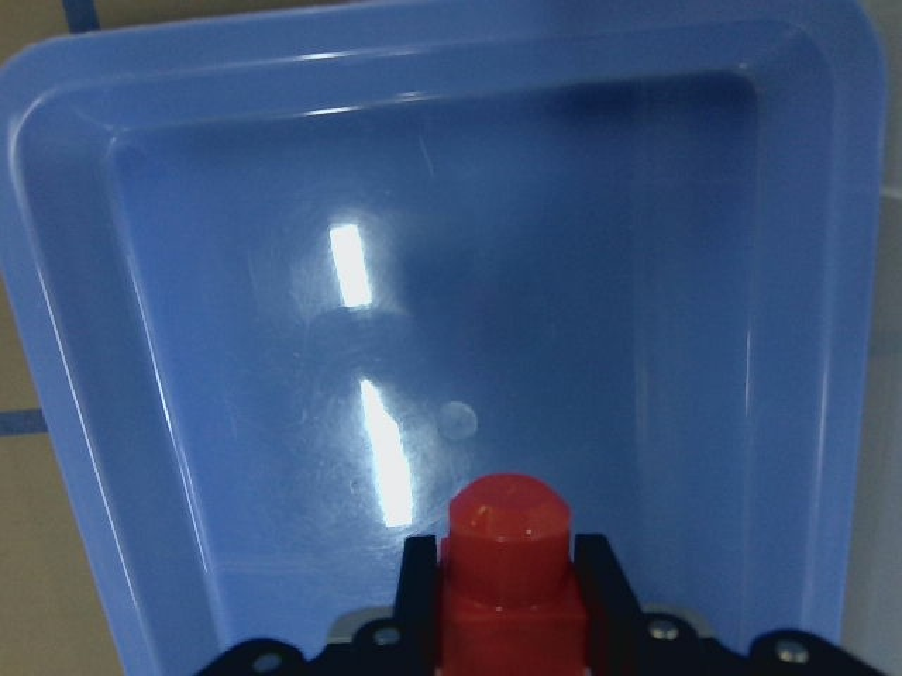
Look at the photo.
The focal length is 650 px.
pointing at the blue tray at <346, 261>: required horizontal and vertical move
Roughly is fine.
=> left: 2 inches / up: 3 inches
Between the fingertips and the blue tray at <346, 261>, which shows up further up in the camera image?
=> the blue tray at <346, 261>
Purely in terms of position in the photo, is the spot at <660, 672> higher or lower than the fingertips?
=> lower
